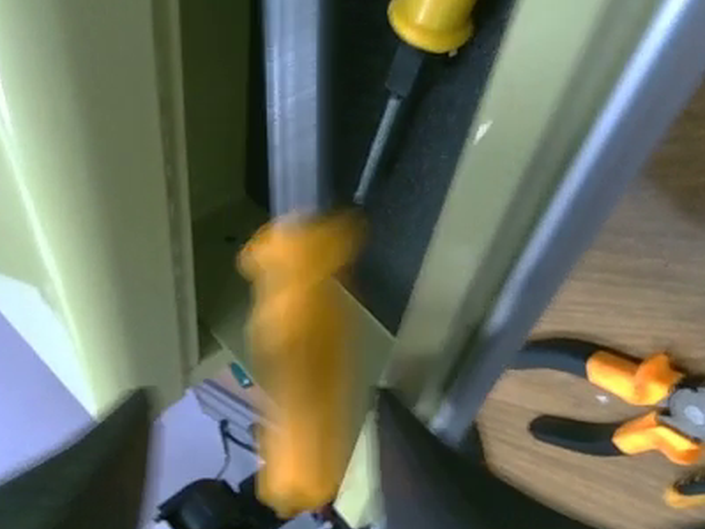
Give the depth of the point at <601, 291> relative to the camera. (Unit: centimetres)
28.6

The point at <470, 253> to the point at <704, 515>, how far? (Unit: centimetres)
24.9

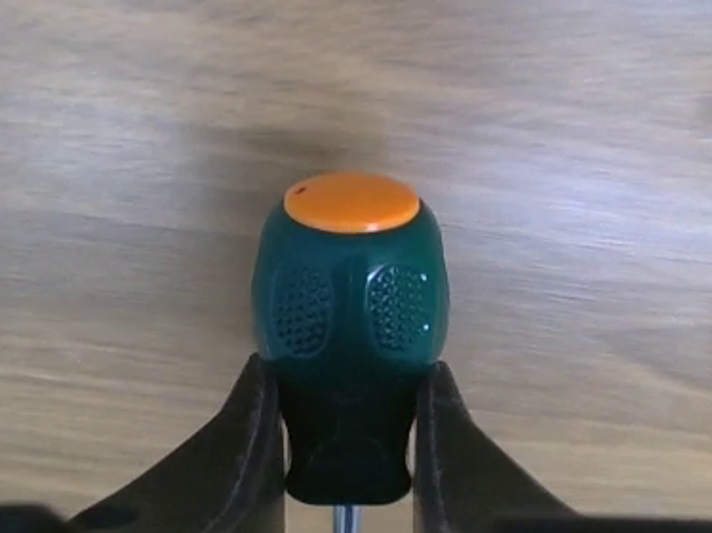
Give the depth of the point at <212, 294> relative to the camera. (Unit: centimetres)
16.2

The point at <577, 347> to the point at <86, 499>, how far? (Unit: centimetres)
12.6

